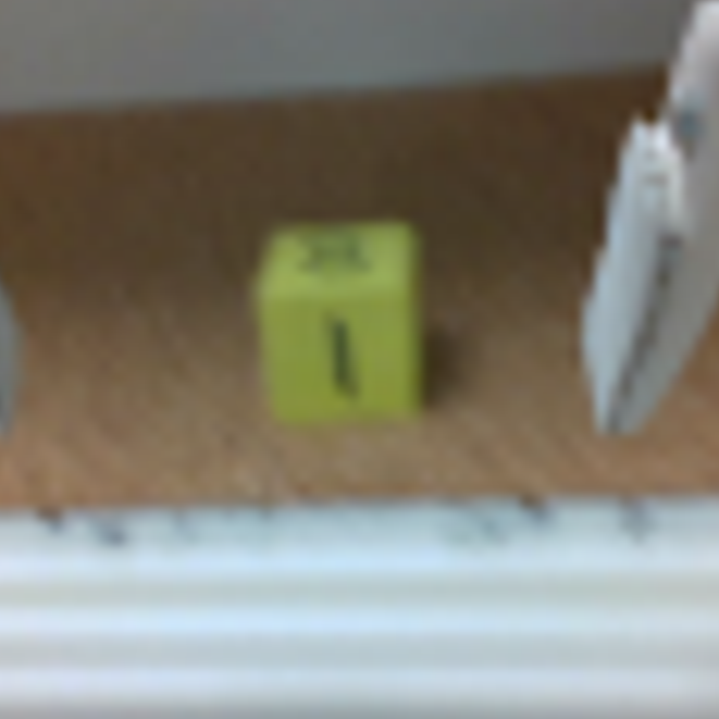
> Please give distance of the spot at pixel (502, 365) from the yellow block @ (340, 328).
0.047 metres
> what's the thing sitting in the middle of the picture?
a yellow-green cube with dark markings
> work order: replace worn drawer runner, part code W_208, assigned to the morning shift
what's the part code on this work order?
the part code is W_208.
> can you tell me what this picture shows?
a blurry close-up of a yellow-green cube with dark marks on a brown wood-look surface, with a pale gripper finger at the right and a white ridged surface along the bottom.
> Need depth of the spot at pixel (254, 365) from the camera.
0.325 metres
